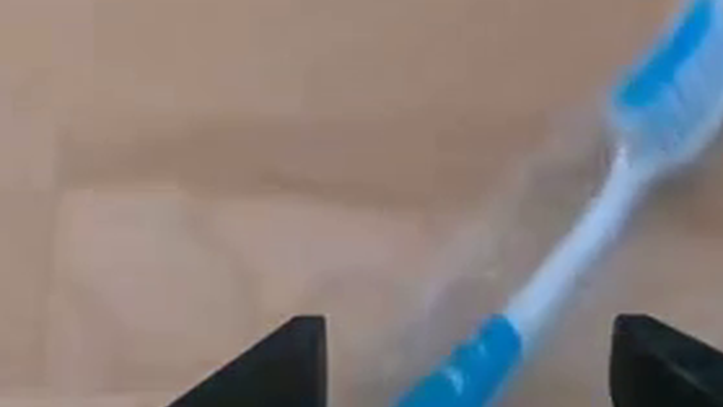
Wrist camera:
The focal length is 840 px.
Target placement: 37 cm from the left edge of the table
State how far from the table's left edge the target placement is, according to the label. 37 cm
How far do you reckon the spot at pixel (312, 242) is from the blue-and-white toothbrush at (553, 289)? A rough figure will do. 4 cm.
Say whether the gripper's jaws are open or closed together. The gripper's jaws are open, with a gap between them.
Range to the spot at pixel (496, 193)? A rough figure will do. 14 cm.
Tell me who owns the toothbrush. The photo can't show that.
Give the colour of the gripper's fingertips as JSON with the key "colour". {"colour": "black"}
